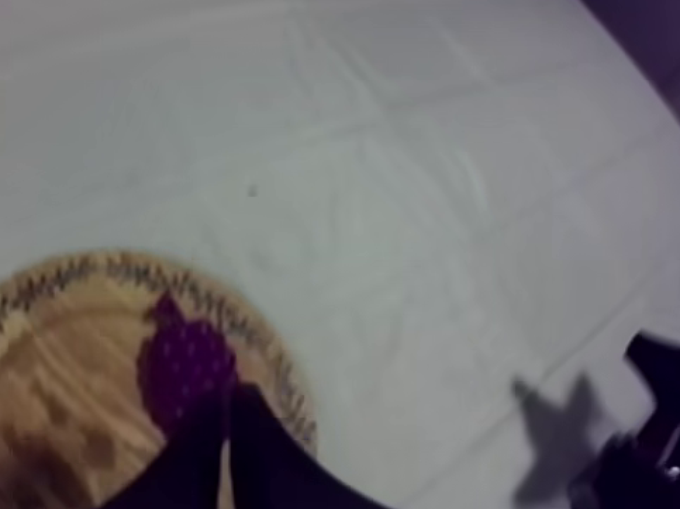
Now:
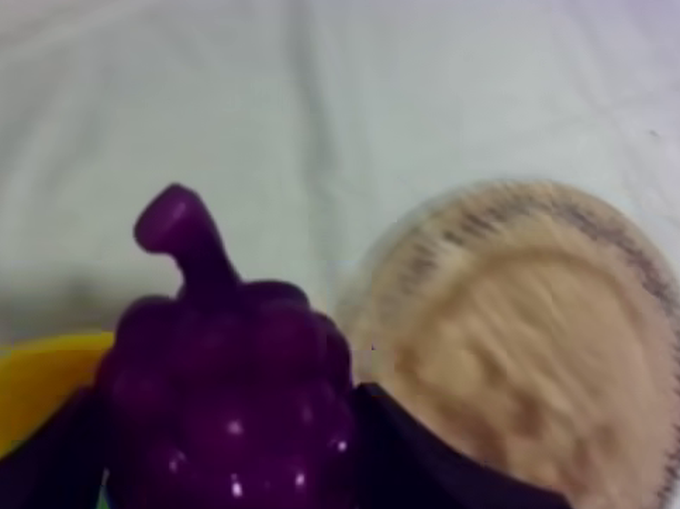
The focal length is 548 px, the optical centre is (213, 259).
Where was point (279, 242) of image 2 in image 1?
out of view
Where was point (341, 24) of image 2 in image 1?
out of view
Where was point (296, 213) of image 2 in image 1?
out of view
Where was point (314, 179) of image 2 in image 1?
out of view
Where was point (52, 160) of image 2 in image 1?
out of view
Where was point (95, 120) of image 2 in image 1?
out of view
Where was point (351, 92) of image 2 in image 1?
out of view
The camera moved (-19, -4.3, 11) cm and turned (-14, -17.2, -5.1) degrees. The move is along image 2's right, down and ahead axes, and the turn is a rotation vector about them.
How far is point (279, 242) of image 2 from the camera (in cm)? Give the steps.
Same point in image 1: out of view, so can't triangulate
Estimated depth: about 38.0 cm
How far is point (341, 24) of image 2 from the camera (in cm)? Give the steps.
Same point in image 1: out of view, so can't triangulate
Estimated depth: about 39.5 cm
